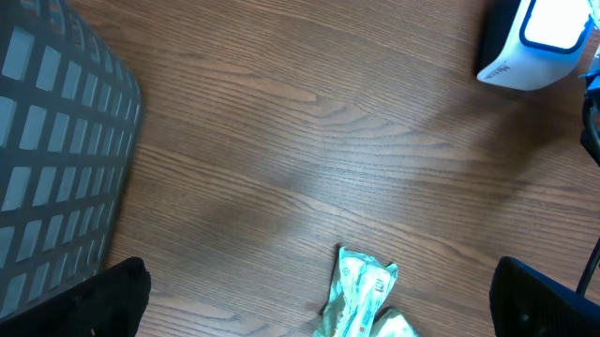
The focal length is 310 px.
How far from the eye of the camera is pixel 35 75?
168 millimetres

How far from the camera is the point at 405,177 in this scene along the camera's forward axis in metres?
0.385

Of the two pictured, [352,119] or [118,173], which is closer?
[118,173]

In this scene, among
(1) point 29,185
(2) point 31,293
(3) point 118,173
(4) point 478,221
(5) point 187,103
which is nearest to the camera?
(1) point 29,185

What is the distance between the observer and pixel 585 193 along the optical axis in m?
0.404

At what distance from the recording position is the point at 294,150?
37.5 centimetres

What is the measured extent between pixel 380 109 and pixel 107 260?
0.376 metres

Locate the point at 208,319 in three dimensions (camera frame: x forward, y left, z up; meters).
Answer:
(0.364, 0.112, -0.181)

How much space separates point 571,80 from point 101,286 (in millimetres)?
549

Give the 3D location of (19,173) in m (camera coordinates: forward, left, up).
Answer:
(0.173, 0.162, -0.002)

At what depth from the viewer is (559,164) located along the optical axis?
0.402 m

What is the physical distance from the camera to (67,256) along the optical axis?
0.808ft

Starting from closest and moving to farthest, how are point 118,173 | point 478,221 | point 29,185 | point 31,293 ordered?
point 29,185 < point 31,293 < point 118,173 < point 478,221

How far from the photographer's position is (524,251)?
15.59 inches

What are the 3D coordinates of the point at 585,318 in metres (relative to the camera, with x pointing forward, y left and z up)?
(0.062, -0.058, -0.030)

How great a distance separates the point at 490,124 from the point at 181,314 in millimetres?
456

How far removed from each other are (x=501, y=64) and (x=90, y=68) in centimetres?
40.8

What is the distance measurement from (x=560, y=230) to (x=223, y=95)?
1.548 feet

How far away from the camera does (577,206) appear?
1.321 feet

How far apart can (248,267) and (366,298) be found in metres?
0.142

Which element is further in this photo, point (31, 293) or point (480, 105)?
point (480, 105)

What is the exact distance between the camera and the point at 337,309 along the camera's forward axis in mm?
351

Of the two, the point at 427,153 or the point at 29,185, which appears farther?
the point at 427,153
